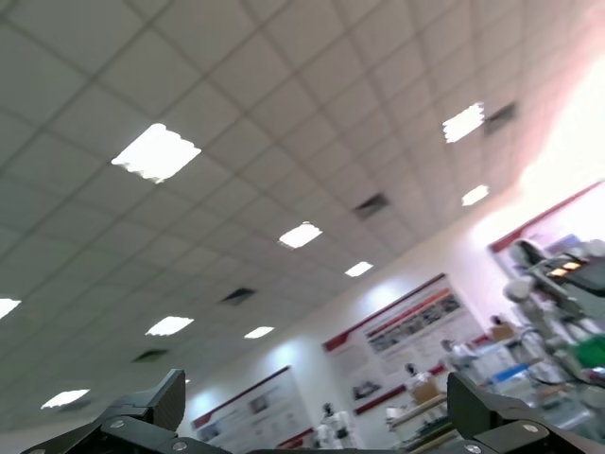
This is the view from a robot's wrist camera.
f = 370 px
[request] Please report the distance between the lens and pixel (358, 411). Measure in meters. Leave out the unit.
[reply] 4.60
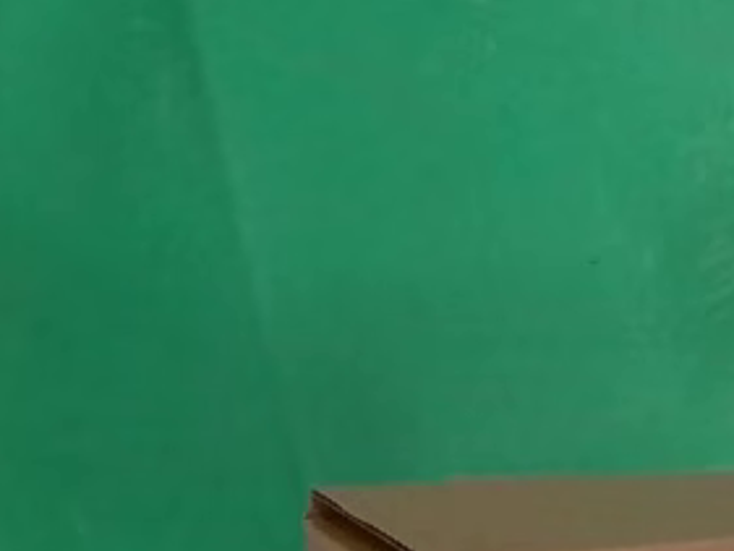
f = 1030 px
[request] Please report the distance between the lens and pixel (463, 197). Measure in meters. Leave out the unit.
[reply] 0.35
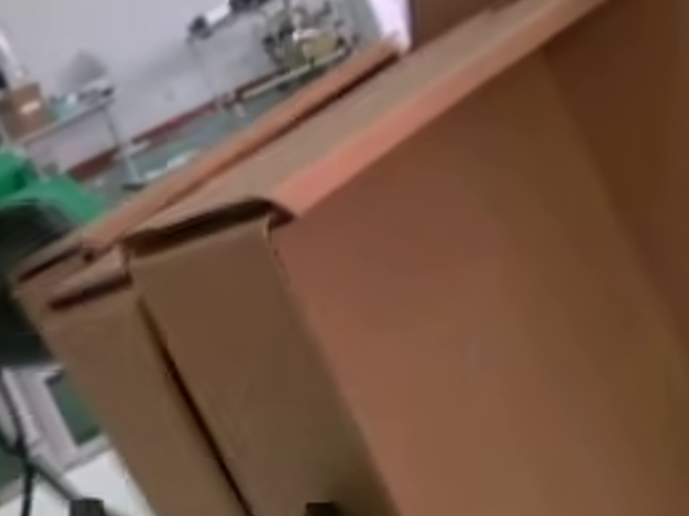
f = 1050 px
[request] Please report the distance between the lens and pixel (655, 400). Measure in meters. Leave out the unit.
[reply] 0.32
